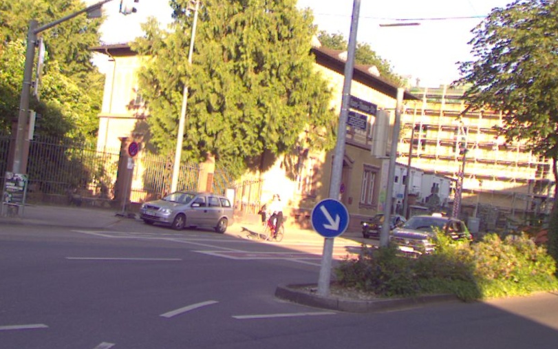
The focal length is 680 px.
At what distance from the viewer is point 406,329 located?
945 cm

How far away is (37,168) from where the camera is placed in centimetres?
2770

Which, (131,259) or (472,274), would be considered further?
(472,274)

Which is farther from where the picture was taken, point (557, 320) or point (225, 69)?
point (225, 69)

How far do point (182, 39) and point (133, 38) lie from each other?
3918 millimetres

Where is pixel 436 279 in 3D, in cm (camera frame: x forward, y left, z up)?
(1381, -307, -200)

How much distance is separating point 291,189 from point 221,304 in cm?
3136

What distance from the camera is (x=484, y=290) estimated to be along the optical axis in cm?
1426

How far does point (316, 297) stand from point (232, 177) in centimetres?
2653

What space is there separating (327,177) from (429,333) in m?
34.7

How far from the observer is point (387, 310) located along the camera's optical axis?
35.0ft

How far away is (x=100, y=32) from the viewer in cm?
6281

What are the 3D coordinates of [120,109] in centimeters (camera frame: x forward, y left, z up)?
(4608, 1101, 430)

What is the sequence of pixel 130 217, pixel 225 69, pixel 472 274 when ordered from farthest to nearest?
pixel 225 69, pixel 130 217, pixel 472 274

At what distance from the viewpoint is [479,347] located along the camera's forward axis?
29.3 ft

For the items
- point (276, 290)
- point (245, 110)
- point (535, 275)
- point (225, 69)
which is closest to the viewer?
point (276, 290)

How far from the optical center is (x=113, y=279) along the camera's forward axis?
33.3 feet

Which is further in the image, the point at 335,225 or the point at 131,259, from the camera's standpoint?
the point at 131,259

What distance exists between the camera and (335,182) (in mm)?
46592

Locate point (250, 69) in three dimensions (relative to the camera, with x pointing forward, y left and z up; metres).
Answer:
(33.13, 1.47, 4.89)

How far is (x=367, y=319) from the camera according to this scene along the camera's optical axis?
9.78 m

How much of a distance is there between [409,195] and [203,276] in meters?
46.5

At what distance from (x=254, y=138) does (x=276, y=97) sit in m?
2.38
